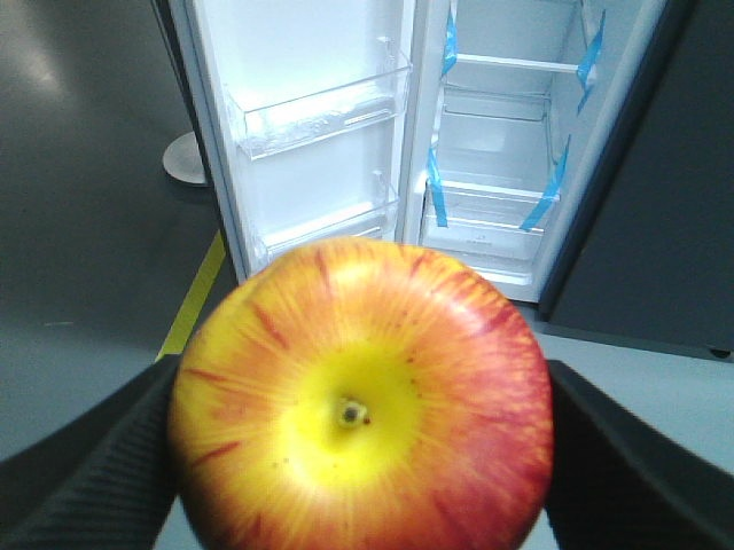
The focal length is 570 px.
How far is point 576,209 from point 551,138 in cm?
25.3

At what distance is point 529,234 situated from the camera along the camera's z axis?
136.4cm

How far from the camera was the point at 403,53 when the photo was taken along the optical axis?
0.89 metres

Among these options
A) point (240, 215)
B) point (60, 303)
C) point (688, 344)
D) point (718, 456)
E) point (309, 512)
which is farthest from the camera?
point (60, 303)

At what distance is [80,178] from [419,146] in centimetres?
123.2

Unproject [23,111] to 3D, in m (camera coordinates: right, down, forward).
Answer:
(-1.231, -0.527, 2.063)

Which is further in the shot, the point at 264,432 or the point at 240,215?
the point at 240,215

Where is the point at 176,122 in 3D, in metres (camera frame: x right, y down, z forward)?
(-0.671, -0.482, 2.025)

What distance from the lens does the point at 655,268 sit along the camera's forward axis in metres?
1.21

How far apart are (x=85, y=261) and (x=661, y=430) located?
1528 mm

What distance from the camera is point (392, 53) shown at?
0.89m

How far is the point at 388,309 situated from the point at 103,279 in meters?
1.63

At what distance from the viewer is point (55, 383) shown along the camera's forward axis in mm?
1350

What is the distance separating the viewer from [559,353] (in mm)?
1388

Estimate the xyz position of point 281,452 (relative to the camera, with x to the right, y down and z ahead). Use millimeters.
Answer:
(-13, 31, 91)

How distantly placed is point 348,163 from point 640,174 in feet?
1.75

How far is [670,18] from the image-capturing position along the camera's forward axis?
879mm

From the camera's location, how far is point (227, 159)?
2.853 ft

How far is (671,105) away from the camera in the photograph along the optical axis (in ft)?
3.07

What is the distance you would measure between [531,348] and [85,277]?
65.47 inches

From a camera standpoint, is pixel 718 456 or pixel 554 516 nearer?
pixel 554 516

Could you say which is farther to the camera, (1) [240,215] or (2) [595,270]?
(2) [595,270]

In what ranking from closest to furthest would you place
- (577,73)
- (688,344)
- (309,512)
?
(309,512)
(577,73)
(688,344)
